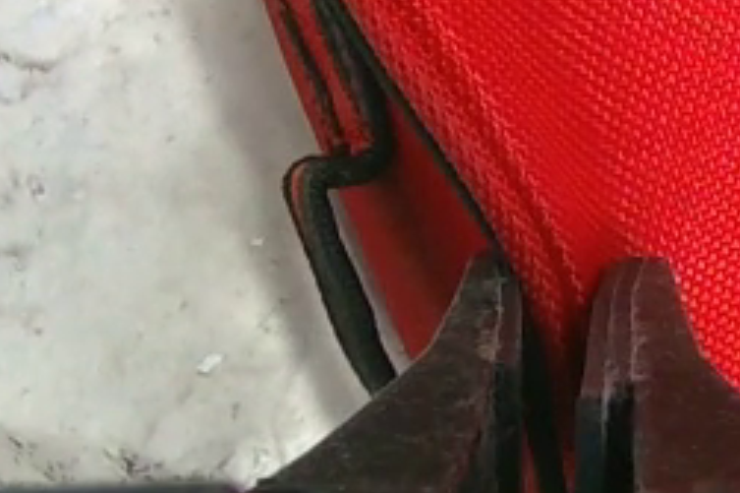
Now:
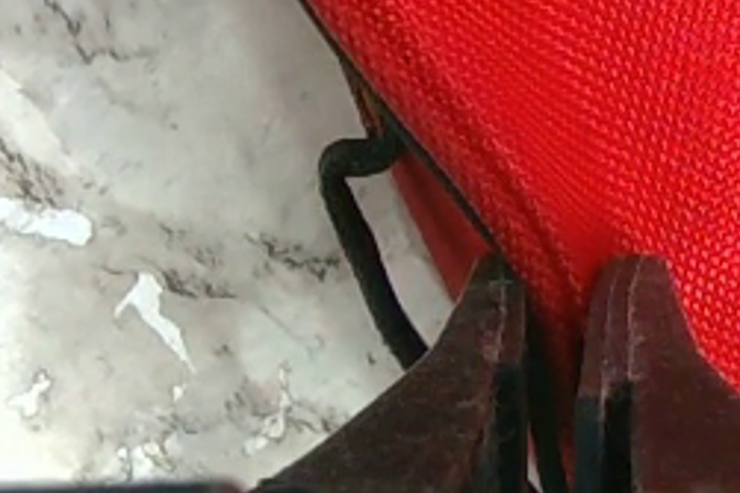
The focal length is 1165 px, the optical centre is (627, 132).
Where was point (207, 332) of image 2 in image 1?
out of view
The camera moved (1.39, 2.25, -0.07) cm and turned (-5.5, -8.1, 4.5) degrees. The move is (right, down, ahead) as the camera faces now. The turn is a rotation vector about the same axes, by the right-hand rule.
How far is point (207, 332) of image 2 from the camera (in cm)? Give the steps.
Match in image 1: out of view, so can't triangulate
Depth by eye ~ 21.9 cm
